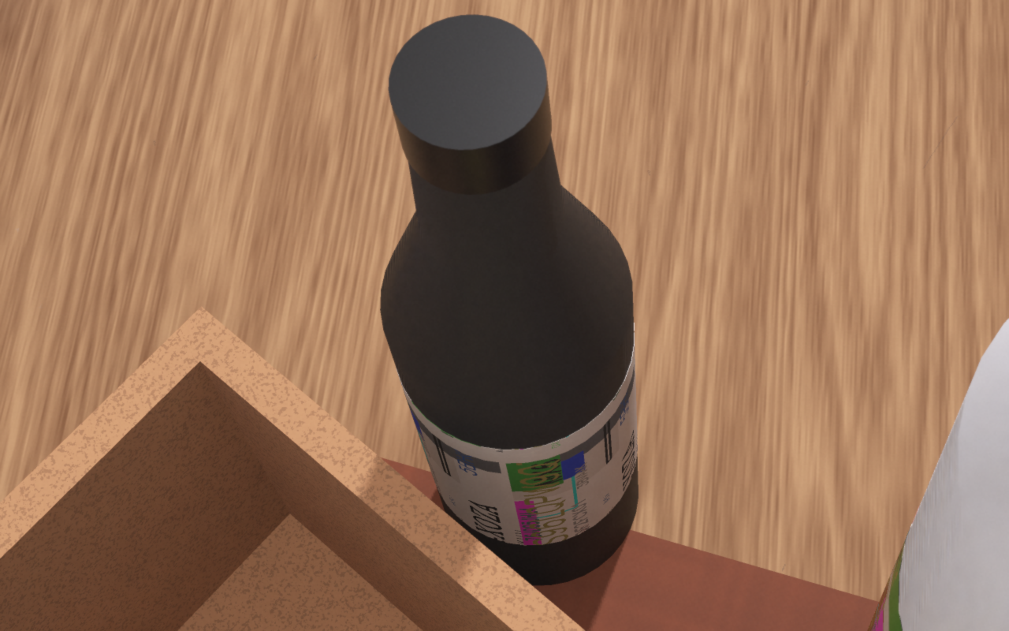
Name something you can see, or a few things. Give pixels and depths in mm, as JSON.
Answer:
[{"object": "bottle", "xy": [509, 309], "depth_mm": 375}]

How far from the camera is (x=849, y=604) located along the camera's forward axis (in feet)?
1.684

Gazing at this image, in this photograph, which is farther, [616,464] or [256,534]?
[256,534]

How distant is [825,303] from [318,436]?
0.203 metres

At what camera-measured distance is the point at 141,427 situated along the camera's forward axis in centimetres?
42.8

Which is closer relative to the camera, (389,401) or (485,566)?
(485,566)

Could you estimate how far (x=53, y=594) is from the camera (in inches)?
17.53

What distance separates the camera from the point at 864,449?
0.534 m

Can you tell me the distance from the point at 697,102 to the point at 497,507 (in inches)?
7.54

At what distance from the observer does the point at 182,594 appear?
0.509 metres

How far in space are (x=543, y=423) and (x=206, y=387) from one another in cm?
9.2

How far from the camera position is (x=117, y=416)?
0.426 metres

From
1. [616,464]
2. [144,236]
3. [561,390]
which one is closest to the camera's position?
[561,390]

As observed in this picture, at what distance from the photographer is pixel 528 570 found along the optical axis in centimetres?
51.0

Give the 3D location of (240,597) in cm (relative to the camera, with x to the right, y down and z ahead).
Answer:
(-8.0, 8.5, 52.6)

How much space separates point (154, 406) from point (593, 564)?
0.154 m

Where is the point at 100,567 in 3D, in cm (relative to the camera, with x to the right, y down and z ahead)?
(-10.6, 6.6, 45.7)

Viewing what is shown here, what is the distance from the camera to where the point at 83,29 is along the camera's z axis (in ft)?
2.048
